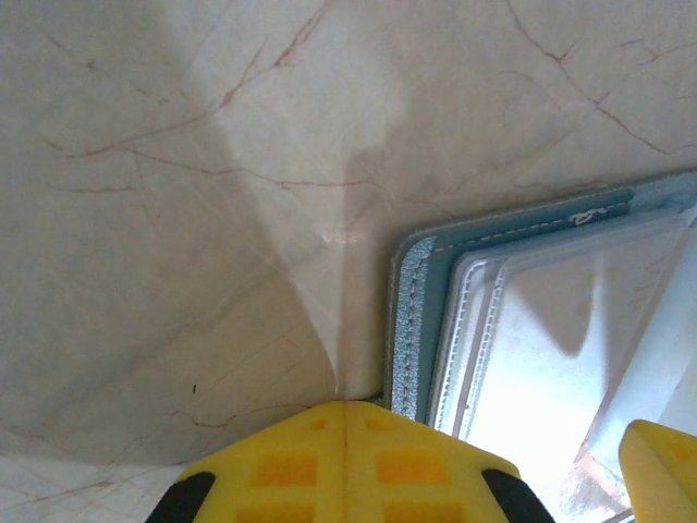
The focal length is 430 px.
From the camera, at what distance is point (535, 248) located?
3.26 inches

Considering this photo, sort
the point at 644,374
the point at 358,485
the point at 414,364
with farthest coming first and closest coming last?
1. the point at 644,374
2. the point at 414,364
3. the point at 358,485

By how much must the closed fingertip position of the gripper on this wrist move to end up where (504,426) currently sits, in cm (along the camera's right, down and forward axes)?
(4.2, 0.8, 1.9)

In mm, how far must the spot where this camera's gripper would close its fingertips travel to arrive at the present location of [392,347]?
23

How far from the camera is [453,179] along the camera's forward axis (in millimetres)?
75

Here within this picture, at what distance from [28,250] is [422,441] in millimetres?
64

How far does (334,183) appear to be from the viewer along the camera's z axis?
0.066m

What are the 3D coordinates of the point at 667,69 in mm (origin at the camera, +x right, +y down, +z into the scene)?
(64, -38, 83)

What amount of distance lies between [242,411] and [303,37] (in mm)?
65

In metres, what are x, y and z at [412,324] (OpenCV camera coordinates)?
(0.013, 0.012, 0.082)

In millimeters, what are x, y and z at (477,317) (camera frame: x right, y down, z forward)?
(27, 11, 85)

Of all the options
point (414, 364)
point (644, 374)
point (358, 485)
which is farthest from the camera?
point (644, 374)

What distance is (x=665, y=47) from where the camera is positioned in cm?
8.0

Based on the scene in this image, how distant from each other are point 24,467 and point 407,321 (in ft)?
0.226

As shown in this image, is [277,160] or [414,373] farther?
[414,373]

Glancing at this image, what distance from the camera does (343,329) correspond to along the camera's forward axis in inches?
3.23

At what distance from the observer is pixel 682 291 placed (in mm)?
125

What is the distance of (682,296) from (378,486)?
0.119 m

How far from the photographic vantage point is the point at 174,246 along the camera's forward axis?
61 millimetres

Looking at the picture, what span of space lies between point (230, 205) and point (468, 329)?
0.053 metres

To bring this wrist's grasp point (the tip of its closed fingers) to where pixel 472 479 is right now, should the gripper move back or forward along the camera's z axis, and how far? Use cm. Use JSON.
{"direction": "back", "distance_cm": 3.2}

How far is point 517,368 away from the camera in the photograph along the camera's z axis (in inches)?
3.94

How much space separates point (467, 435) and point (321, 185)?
0.076 m

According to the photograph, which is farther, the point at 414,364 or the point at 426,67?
the point at 414,364

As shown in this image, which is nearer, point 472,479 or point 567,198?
point 472,479

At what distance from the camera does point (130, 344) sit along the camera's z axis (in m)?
0.066

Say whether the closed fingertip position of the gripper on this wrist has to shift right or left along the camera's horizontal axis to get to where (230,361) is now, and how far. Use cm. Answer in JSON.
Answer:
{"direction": "left", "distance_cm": 2.0}
